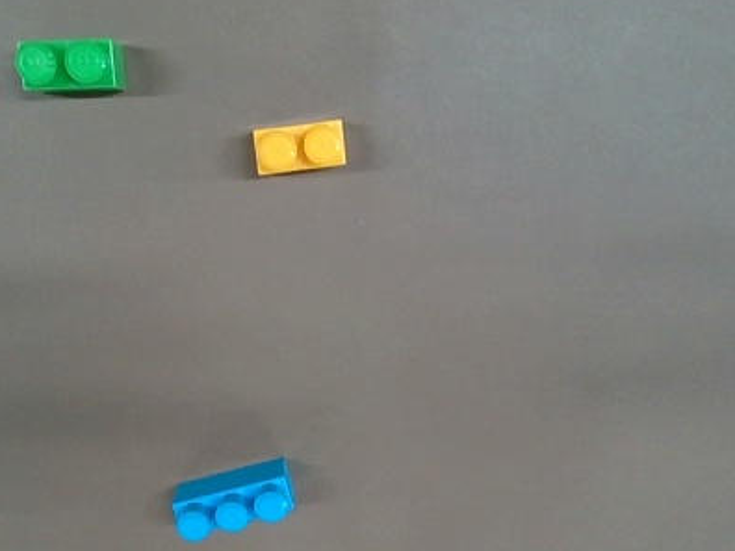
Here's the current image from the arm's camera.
[request] Dragging the mouse pointer from the green brick at (75,64) to the blue brick at (227,499) in this image, which way would it move, left or right?
a) right
b) left
[reply] a)
[request] The gripper is over the green brick at (75,64) and must go to the blue brick at (227,499). Which way across the image should it move, right or left?
a) left
b) right
[reply] b)
